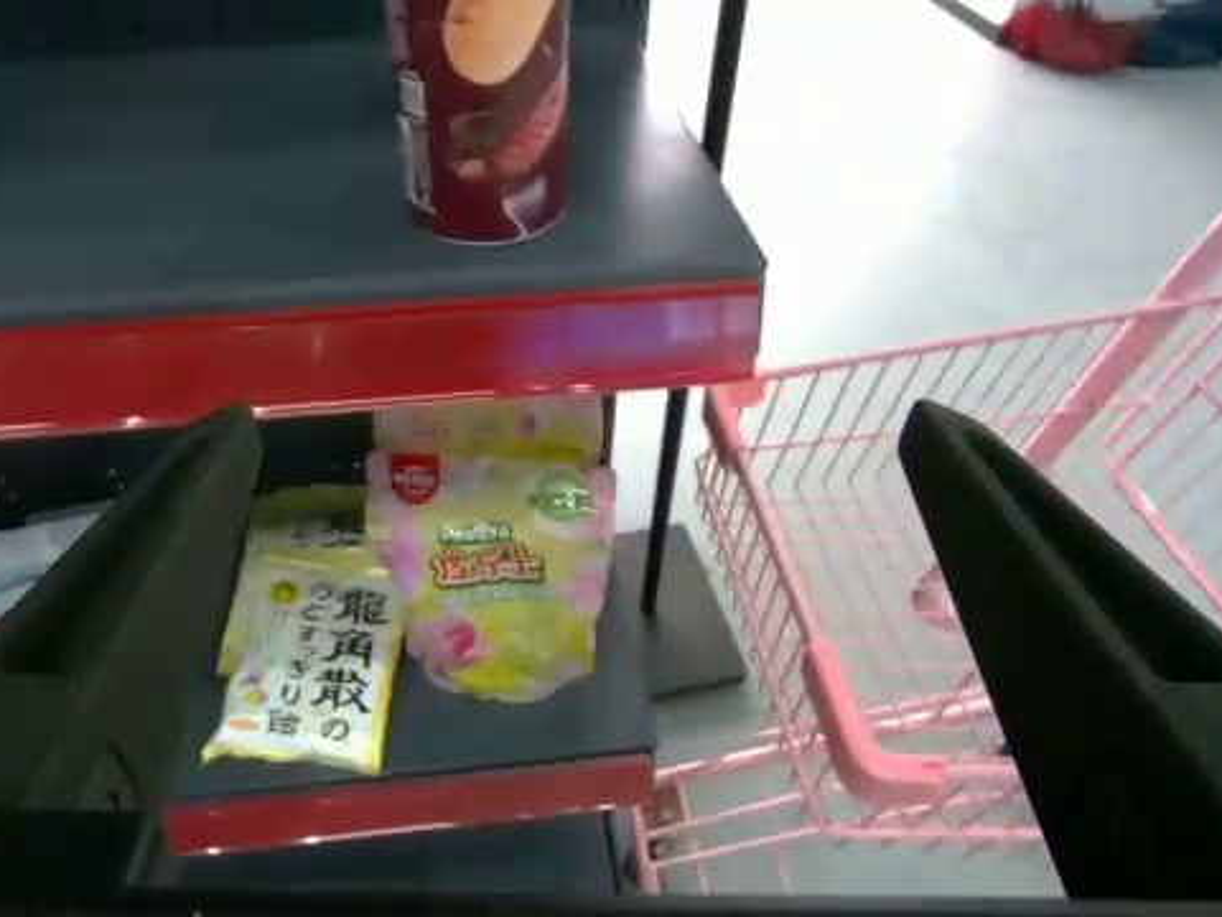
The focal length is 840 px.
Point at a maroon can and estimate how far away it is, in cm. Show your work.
Location: (479, 115)
Opposite edges: (398, 122), (566, 122)
Size in pixels = 566 − 398 = 168 px
Actual size ≈ 6.1 cm
Distance from the camera = focal length × actual size ÷ size in pixels = 840 × 6.1 ÷ 168 = 30.5 cm
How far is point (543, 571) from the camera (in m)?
0.572
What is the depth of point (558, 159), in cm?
31.8
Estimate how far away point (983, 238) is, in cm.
213.9
